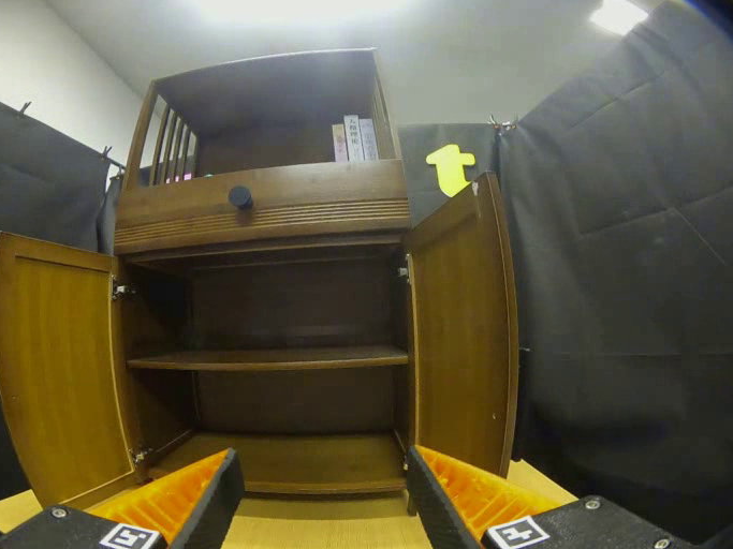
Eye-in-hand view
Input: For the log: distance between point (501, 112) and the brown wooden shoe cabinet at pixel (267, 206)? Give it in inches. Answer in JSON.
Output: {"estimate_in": 57.0}
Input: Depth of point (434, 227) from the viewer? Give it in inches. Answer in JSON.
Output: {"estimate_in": 17.6}
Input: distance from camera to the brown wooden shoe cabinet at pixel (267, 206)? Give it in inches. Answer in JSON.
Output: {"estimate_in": 21.9}
